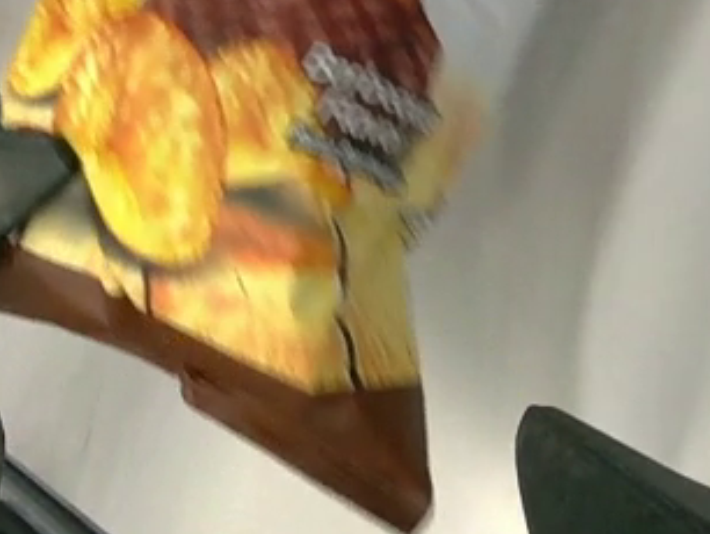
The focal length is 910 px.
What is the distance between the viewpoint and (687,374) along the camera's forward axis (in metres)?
0.277

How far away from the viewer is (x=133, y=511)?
0.500 m

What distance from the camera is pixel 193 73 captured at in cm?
22.6

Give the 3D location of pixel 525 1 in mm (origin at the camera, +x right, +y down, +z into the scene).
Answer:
(43, -68, 243)

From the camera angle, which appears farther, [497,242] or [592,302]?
[497,242]

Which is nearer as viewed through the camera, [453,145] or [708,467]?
[453,145]

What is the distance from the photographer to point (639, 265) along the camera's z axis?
29.8cm

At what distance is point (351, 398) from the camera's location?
22.8 cm

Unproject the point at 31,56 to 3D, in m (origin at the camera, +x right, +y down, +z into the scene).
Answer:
(-0.093, -0.060, 0.256)

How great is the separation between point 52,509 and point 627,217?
44.8 centimetres

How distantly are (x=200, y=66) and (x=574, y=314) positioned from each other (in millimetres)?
155

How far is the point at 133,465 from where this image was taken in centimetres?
51.1

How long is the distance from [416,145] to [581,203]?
0.108 meters

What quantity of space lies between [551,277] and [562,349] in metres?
0.026

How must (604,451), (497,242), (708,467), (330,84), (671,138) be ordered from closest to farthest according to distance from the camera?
(604,451) → (330,84) → (708,467) → (671,138) → (497,242)

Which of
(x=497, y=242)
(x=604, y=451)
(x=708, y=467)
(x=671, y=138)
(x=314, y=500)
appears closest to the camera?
(x=604, y=451)

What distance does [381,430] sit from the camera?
0.231 metres

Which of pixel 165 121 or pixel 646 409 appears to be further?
pixel 646 409

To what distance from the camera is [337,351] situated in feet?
0.741

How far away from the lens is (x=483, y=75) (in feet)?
0.786

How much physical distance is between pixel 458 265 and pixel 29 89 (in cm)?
17.4

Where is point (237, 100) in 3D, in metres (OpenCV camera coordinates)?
(-0.029, -0.040, 0.222)

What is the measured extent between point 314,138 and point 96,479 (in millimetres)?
389
